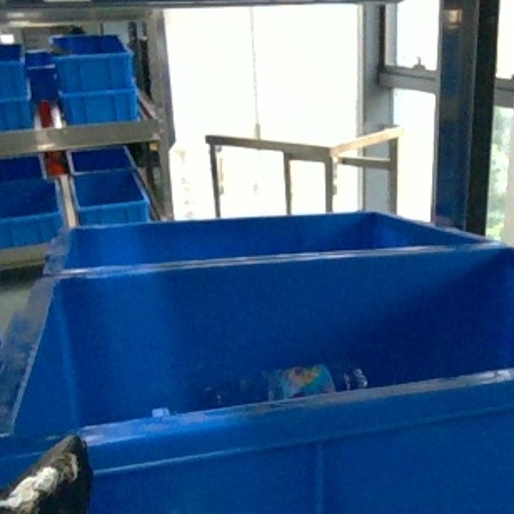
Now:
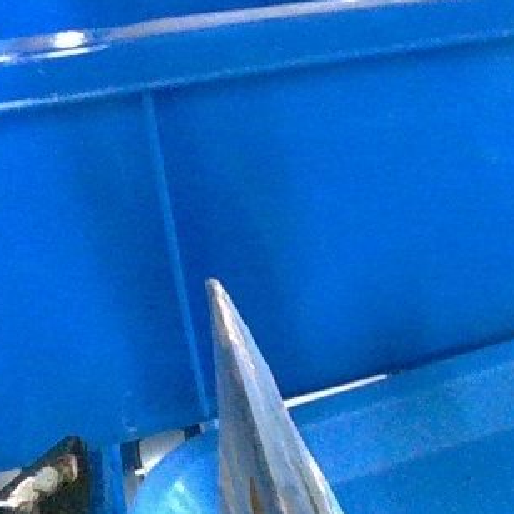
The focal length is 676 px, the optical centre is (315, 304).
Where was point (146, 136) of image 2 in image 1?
[316, 469]
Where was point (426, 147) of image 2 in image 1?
[493, 475]
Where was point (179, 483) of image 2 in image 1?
out of view
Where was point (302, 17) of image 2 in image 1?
[420, 396]
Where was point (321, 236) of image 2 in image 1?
out of view
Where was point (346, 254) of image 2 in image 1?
out of view
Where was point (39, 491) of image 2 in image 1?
on the gripper
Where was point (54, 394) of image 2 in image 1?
out of view
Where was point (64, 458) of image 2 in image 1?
on the gripper
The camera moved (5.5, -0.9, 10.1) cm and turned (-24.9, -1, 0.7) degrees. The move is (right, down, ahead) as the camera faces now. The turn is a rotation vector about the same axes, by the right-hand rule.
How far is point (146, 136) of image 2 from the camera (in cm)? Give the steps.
In image 1: (316, 469)
Lens distortion: small
Without the rotation = (316, 469) rotated by (24.9, 1, -0.7) degrees = (328, 170)
Shift in x = 328 - 146 = 182 px
Pixels from centre = 328 - 315 = 13 px
Depth = (focal length * move right - pixels from centre * move ahead) / shift = (676 * 5.5 - 13 * 10.1) / 182 = (3718 - 131.3) / 182 = 3586.7 / 182 = 19.7 cm
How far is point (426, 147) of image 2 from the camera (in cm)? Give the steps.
In image 1: (493, 475)
Lens distortion: small
Without the rotation = (493, 475) rotated by (24.9, 1, -0.7) degrees = (504, 174)
Shift in x = 504 - 426 = 78 px
Pixels from centre = 504 - 315 = 189 px
Depth = (focal length * move right - pixels from centre * move ahead) / shift = (676 * 5.5 - 189 * 10.1) / 78 = (3718 - 1908.9) / 78 = 1809.1 / 78 = 23.2 cm
